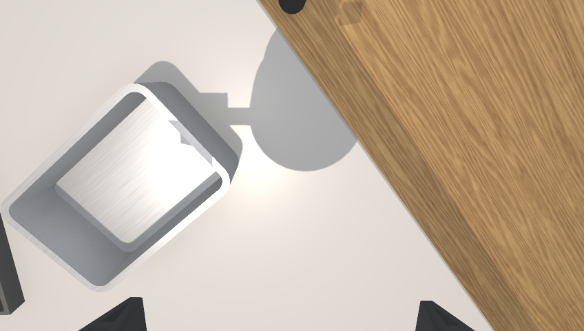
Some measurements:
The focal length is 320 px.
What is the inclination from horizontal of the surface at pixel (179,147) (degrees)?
0
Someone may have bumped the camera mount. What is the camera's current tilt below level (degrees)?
74
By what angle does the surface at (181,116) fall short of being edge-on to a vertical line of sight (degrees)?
0
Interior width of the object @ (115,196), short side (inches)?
3
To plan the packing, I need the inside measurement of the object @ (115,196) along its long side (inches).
5
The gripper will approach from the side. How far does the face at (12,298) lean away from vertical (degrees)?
0
